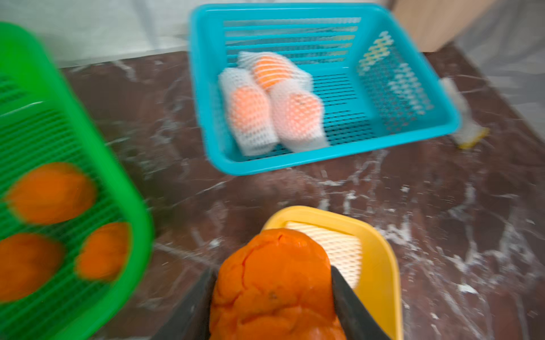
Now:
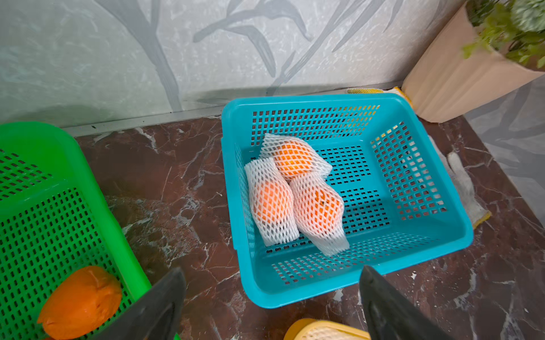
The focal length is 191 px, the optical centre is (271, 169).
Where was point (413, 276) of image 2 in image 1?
[403, 189]
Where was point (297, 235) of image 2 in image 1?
[275, 140]
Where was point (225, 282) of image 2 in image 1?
[205, 193]
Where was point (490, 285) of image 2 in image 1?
[488, 198]
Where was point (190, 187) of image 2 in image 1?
[168, 111]
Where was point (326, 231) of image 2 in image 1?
[304, 130]
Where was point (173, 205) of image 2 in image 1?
[150, 126]
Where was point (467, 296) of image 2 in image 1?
[464, 207]
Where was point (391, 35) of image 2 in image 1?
out of view
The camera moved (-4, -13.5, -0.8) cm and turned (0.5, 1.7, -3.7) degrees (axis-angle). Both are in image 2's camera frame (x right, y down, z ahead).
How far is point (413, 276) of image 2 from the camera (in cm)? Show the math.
In image 1: (403, 189)
Lens distortion: small, but non-square pixels can throw off triangulation
Estimated depth: about 35.3 cm
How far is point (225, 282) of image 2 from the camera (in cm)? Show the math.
In image 1: (205, 193)
Lens distortion: small, but non-square pixels can throw off triangulation
Estimated depth: about 29.4 cm
